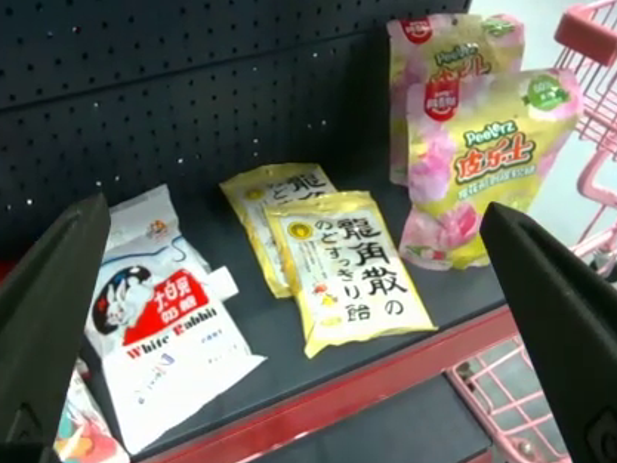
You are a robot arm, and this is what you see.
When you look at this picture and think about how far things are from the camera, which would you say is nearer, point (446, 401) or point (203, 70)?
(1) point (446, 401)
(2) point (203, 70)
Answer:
2
